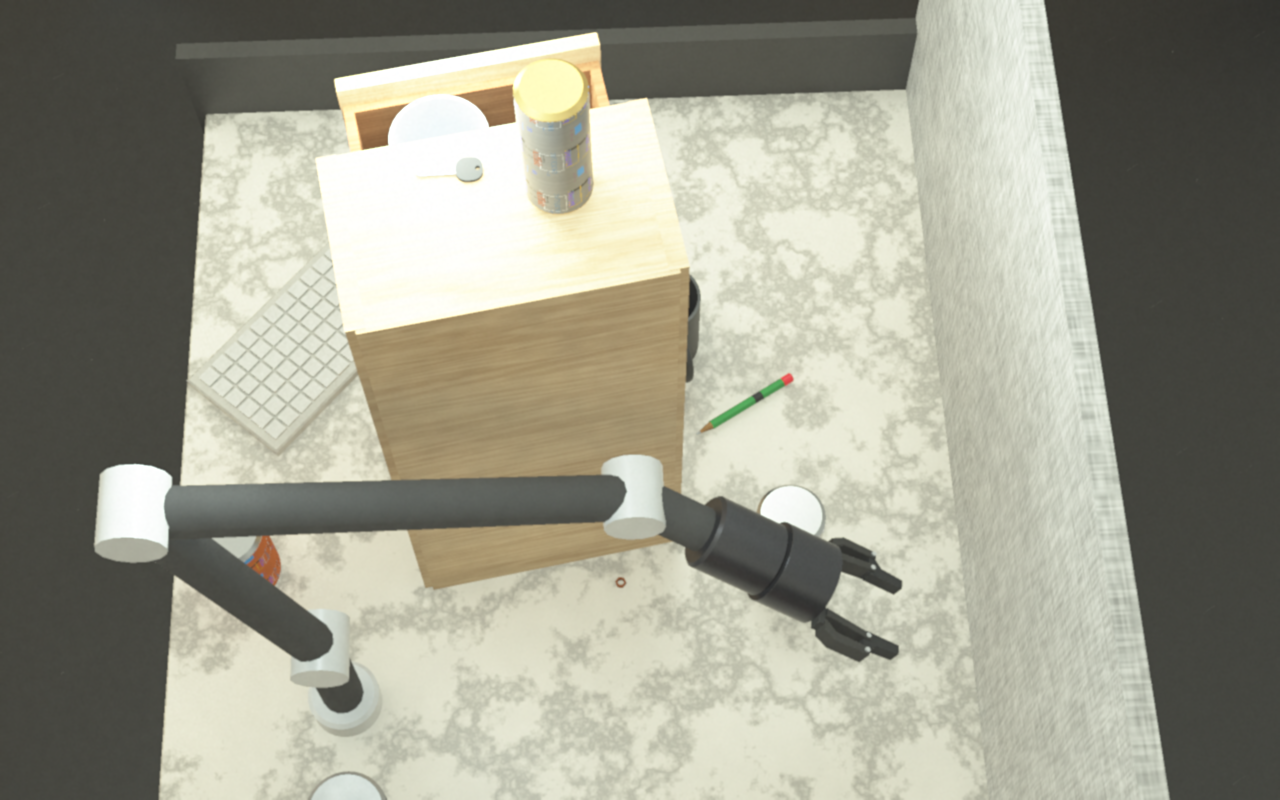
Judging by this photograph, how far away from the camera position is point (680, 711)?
1.86m

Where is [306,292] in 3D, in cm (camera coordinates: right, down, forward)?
(-35.5, -11.4, 204.2)

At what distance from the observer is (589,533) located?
6.120 ft

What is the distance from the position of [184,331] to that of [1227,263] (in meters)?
1.55

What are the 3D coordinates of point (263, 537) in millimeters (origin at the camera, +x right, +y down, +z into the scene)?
(-360, 131, 1833)

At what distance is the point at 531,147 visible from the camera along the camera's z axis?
4.506 ft

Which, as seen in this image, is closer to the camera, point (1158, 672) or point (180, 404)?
point (1158, 672)

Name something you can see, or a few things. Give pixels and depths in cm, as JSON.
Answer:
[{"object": "pencil", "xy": [747, 403], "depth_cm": 198.9}]

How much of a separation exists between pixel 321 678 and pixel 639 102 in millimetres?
589

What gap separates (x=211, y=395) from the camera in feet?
6.53

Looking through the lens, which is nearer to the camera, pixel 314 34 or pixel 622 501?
pixel 622 501

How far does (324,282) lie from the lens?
2.04 metres

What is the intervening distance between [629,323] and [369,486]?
0.24 meters

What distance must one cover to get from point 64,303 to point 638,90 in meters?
1.12

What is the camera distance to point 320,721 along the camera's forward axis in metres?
1.82

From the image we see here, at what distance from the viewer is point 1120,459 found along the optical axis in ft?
8.96

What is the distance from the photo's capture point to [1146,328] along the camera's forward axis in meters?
2.82

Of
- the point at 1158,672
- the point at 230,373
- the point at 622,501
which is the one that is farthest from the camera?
the point at 1158,672
